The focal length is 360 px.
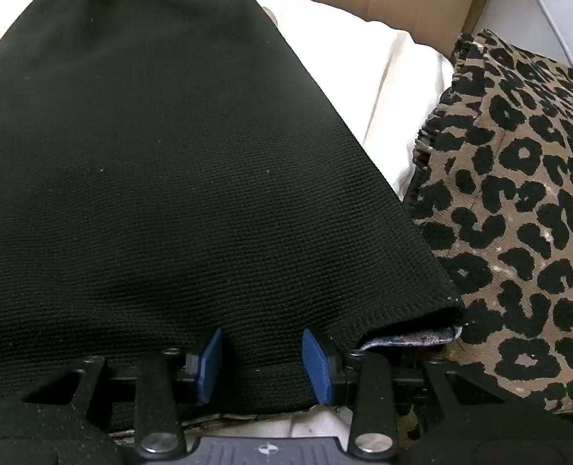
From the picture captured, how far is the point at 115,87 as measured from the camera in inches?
8.94

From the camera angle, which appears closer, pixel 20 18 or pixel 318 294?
pixel 318 294

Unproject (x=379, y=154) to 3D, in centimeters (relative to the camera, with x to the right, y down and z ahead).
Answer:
(6.2, -5.2, 23.2)

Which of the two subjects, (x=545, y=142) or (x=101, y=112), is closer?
(x=545, y=142)

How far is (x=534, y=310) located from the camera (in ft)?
0.480

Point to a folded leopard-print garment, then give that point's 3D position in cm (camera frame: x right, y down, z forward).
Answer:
(542, 223), at (13.0, -0.6, 15.2)

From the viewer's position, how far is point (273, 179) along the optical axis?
18.8cm

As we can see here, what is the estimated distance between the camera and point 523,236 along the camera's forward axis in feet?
0.507

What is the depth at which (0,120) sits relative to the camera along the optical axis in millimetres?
202

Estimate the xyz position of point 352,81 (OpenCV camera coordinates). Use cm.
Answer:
(5.3, -12.0, 26.9)

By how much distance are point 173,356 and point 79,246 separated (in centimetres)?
8.8

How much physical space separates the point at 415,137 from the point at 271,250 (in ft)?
0.510

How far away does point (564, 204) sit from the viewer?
0.498 ft

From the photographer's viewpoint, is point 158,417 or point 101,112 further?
point 101,112

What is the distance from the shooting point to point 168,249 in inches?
5.92

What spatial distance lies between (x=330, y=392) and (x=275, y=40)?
0.268 m

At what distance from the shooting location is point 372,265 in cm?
15.1

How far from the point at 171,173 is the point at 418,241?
125 millimetres
